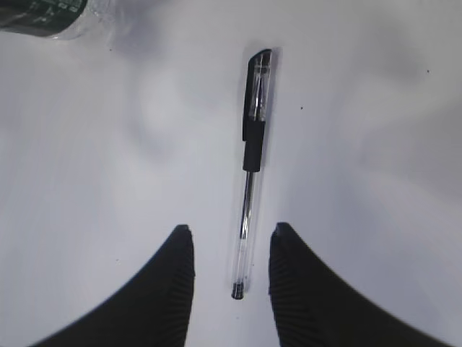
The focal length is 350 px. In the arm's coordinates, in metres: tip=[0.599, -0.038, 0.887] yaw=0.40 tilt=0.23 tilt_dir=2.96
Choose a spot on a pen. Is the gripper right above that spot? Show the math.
Pen: at (253, 144)
Going straight down, the gripper lands at: (254, 159)
Error right in the image ≈ -0.001 m
Error up in the image ≈ 0.008 m
Image right, in the arm's axes = (cos(yaw), sin(yaw)) = (cos(0.40), sin(0.40)) = (0.921, 0.389)
Image up, in the arm's axes = (-sin(yaw), cos(yaw)) = (-0.389, 0.921)
Move = error right · image right + error up · image up = -0.001 · (0.921, 0.389) + 0.008 · (-0.389, 0.921) = (-0.004, 0.007) m
New position = tip + move = (0.599, -0.038) + (-0.004, 0.007) = (0.595, -0.031) m
Length of the move = √((-0.004)² + 0.007²) = 0.008 m
Lined up (within 0.02 m)? 0.008 < 0.02, so yes
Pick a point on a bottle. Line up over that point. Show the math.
Bottle: at (43, 14)
Going straight down, the gripper lands at: (254, 159)
Error right in the image ≈ -0.099 m
Error up in the image ≈ 0.074 m
Image right, in the arm's axes = (cos(yaw), sin(yaw)) = (cos(0.40), sin(0.40)) = (0.921, 0.389)
Image up, in the arm's axes = (-sin(yaw), cos(yaw)) = (-0.389, 0.921)
Move = error right · image right + error up · image up = -0.099 · (0.921, 0.389) + 0.074 · (-0.389, 0.921) = (-0.120, 0.030) m
New position = tip + move = (0.599, -0.038) + (-0.120, 0.030) = (0.479, -0.008) m
Length of the move = √((-0.120)² + 0.030²) = 0.124 m
Already lined up (within 0.02 m)? 0.124 ≥ 0.02, so no
